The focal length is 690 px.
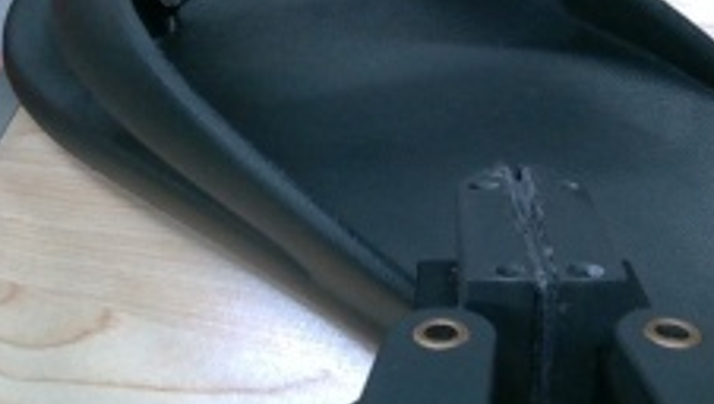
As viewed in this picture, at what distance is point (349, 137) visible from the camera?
0.188 m

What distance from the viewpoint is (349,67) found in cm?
19.8

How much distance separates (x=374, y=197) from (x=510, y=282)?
0.100m

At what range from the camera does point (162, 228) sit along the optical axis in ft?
0.668

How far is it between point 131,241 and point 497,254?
14.5 centimetres

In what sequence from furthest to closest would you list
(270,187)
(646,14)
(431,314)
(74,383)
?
(74,383) → (646,14) → (270,187) → (431,314)

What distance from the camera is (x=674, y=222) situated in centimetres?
14.9

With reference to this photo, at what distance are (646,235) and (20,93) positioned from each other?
184 millimetres

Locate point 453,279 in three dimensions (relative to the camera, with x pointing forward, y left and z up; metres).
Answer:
(0.092, -0.013, -0.010)

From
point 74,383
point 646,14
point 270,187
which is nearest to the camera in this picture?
point 270,187

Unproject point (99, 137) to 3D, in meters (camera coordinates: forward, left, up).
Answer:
(0.198, 0.069, 0.018)

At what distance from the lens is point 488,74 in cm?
18.3

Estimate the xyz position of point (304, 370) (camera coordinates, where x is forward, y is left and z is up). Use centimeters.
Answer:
(16.9, 1.2, -4.1)

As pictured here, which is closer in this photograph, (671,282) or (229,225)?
(671,282)

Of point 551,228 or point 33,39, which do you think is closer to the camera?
point 551,228

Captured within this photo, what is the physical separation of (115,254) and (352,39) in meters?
0.090

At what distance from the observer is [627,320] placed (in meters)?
0.073

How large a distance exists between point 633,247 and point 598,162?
0.081 ft

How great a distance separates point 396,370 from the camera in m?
0.068

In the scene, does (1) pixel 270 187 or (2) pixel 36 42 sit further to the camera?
(2) pixel 36 42

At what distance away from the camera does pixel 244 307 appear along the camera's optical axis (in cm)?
18.3

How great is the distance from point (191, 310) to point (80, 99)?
0.069m

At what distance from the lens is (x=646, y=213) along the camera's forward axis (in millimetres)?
153
